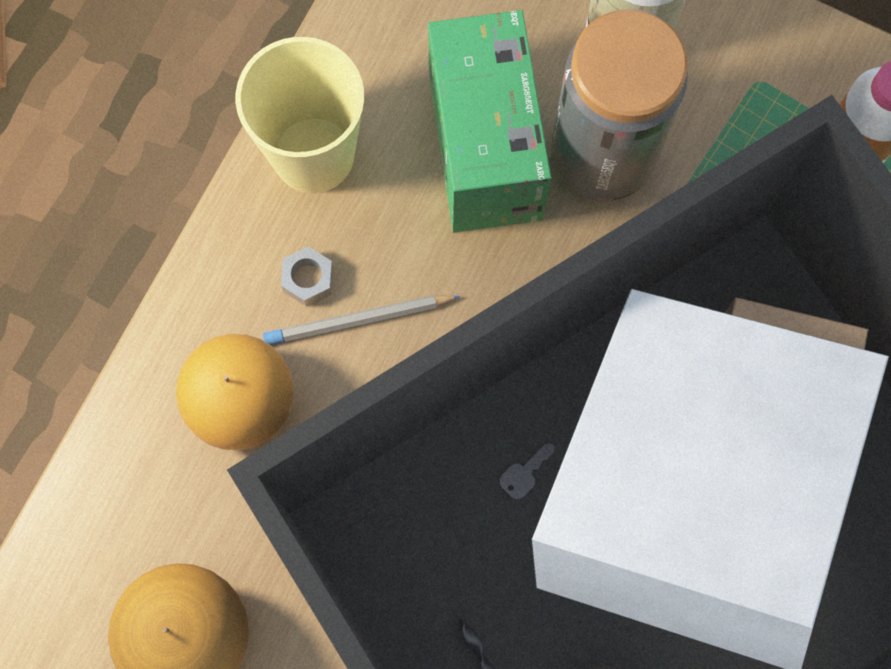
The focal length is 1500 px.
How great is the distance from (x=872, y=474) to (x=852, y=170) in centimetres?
22.1

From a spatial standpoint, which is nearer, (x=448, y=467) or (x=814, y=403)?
(x=814, y=403)

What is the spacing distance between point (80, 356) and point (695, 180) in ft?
3.78

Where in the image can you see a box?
(488, 120)

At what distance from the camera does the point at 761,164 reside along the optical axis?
2.788 ft

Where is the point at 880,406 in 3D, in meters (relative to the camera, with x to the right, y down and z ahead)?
(0.284, 0.047, 0.982)

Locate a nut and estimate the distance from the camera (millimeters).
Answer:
(300, 262), 997 millimeters

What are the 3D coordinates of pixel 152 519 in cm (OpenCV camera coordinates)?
(-18.9, 11.9, 96.8)

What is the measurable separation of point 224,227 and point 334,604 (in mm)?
326

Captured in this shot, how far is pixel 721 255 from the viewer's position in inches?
39.61

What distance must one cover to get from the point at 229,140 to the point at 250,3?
0.622 ft

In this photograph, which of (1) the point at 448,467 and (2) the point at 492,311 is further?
(1) the point at 448,467

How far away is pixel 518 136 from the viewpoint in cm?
93.8

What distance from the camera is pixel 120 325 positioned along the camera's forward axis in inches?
72.32

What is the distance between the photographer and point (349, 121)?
3.269 ft

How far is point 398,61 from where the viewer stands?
1.04 meters

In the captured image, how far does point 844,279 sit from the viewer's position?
954 millimetres

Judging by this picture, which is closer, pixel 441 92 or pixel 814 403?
pixel 814 403

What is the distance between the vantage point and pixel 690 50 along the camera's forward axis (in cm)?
104.6
